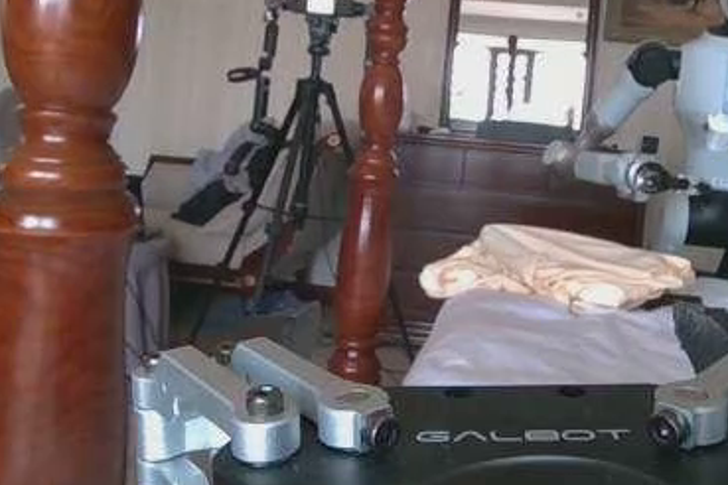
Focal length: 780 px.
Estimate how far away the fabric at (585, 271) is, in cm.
148.6
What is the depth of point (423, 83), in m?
3.71
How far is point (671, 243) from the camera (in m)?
2.01
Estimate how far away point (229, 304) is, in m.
3.28
